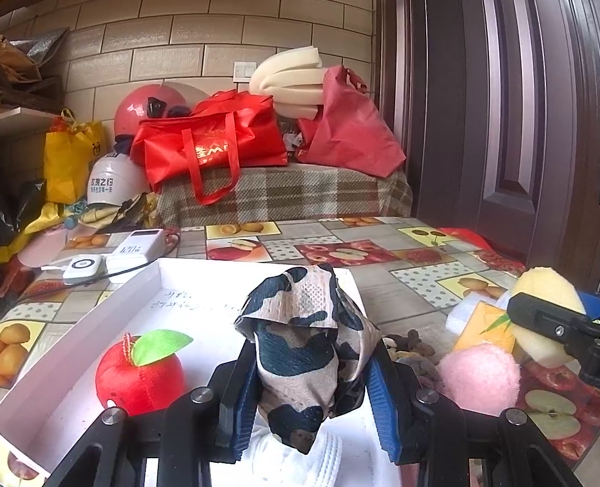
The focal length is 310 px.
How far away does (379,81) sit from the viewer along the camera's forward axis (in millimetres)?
1004

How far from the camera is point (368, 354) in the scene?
0.09m

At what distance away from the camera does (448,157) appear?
0.91 m

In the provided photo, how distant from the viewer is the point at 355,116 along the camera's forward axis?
0.82m

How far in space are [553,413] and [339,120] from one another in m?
0.82

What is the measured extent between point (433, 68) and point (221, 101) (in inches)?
26.33

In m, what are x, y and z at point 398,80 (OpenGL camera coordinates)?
(0.335, 0.577, -0.918)

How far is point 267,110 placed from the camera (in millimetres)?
776

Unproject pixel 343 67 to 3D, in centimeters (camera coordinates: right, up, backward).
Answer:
(12.0, 51.5, -77.9)

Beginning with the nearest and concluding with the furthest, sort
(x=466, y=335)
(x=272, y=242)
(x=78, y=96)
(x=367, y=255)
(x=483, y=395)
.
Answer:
(x=483, y=395)
(x=466, y=335)
(x=367, y=255)
(x=272, y=242)
(x=78, y=96)

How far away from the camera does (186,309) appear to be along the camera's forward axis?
328 mm

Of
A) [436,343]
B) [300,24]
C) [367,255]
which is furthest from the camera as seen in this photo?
[300,24]

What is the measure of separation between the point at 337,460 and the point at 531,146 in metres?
0.91

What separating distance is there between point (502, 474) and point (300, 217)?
32.52 inches

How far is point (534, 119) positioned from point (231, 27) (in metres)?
1.07

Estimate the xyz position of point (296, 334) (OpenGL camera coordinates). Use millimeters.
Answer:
(-1, -28, -93)

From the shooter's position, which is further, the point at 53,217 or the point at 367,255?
the point at 53,217

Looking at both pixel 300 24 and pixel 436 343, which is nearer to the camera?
pixel 436 343

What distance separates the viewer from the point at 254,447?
0.442ft

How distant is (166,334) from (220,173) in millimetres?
624

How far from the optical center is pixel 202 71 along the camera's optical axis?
3.141ft

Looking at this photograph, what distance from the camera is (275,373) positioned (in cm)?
8.9

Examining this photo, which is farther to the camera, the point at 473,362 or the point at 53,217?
the point at 53,217
